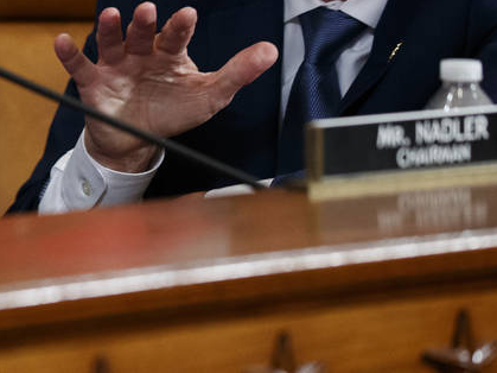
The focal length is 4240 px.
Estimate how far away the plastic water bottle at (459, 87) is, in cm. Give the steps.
Edges: (427, 104), (492, 104)
Physical span ~ 4.3 cm
Span in the image = 492 - 427 = 65 px
Distance from the camera = focal length * physical span / span in the image = 4240 * 4.3 / 65 = 280.5 cm
